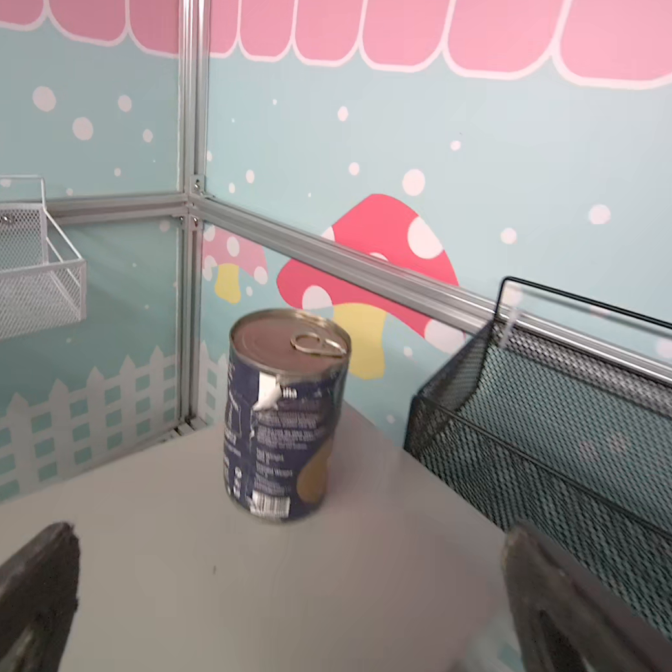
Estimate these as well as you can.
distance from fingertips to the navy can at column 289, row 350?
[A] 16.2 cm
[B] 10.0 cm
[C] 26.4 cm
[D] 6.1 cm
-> [A] 16.2 cm
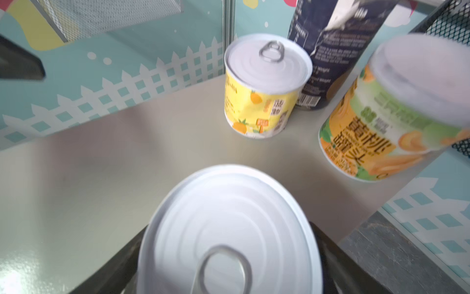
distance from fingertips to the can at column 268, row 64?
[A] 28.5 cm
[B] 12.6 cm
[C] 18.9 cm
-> [B] 12.6 cm
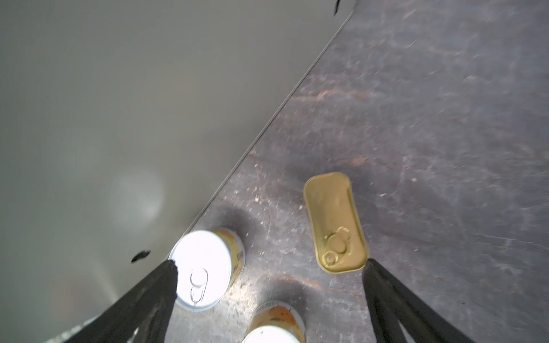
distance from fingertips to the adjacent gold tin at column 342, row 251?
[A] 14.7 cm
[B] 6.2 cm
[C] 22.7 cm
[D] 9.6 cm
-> [A] 14.7 cm
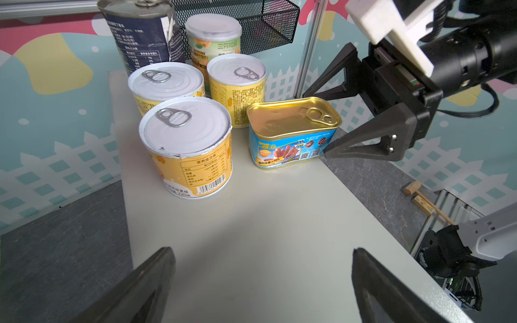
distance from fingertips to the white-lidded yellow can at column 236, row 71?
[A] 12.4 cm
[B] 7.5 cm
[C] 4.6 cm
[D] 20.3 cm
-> [D] 20.3 cm
